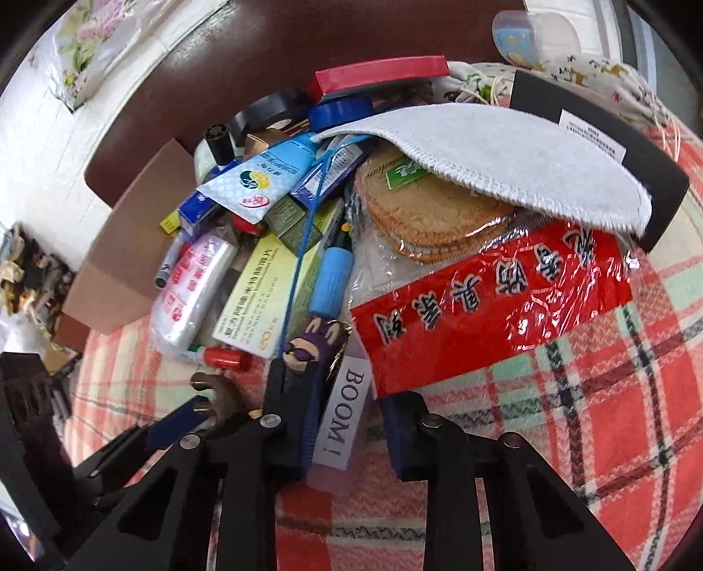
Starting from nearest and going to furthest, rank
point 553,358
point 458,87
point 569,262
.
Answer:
point 569,262 < point 553,358 < point 458,87

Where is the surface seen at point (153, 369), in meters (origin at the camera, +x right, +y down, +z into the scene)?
(-0.212, 0.075, 0.229)

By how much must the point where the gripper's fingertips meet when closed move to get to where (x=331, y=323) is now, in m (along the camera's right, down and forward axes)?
(-0.011, -0.023, 0.018)

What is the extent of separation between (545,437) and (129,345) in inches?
17.79

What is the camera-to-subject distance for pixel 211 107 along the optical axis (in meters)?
0.292

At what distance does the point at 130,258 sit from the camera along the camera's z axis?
24.6 centimetres

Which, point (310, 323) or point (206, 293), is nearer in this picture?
point (310, 323)

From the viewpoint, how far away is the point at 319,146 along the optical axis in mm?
185

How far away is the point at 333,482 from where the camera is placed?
98 millimetres

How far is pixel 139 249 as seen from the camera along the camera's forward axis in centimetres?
25.9

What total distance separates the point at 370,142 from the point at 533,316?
5.31 inches

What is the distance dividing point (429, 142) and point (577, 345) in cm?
11.1

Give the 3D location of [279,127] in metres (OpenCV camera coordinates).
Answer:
(-0.060, -0.145, 0.189)

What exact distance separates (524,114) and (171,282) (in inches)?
10.59

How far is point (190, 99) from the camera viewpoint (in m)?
0.271

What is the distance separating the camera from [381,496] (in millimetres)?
96

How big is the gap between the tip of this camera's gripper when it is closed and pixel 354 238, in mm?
83

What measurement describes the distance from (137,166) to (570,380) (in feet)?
2.097

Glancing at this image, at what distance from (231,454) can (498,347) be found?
0.084 m

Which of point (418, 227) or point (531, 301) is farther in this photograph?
point (418, 227)

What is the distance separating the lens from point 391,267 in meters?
0.100

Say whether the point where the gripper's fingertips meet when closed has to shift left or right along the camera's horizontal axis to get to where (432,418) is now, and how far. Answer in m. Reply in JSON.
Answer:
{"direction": "right", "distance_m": 0.025}

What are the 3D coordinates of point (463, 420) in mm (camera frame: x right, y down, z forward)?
(48, 51, 100)

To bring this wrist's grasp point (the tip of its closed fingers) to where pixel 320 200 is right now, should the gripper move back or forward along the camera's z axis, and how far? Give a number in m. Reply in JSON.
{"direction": "forward", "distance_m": 0.029}

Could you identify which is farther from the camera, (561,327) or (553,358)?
(553,358)

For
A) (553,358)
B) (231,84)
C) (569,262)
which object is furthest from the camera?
(231,84)

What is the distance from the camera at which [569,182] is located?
0.060 metres
